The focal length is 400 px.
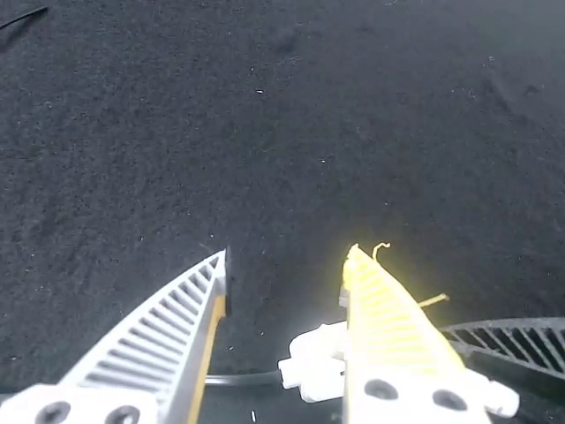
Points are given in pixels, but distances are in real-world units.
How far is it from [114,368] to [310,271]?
0.138 meters

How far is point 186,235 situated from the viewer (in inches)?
8.35

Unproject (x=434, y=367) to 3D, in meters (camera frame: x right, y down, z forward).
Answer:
(0.033, 0.033, 0.082)

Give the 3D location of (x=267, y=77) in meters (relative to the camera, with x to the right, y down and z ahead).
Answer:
(-0.003, -0.091, 0.283)

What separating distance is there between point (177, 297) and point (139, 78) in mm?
201

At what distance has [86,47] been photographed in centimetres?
27.3

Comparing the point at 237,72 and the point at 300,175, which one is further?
the point at 237,72

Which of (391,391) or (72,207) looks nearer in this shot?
(391,391)

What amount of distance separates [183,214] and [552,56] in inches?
13.34

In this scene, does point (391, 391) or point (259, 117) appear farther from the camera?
point (259, 117)

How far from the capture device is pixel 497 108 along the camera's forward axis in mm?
298

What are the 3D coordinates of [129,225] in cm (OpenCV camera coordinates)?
(-7.5, 1.0, 21.0)

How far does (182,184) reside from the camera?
8.97 inches

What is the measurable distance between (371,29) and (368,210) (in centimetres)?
17.4

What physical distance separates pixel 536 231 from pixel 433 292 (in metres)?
0.085

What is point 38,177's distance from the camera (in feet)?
0.715

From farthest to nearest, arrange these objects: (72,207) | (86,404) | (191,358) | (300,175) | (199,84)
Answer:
(199,84) > (300,175) > (72,207) > (191,358) > (86,404)

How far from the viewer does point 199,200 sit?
0.734 feet

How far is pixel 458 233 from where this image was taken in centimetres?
23.5

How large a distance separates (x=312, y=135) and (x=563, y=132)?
0.190 m

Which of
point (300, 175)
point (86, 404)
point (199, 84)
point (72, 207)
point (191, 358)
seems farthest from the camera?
point (199, 84)

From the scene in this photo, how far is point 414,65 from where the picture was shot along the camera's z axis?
31.1cm

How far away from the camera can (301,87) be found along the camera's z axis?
28.2 cm
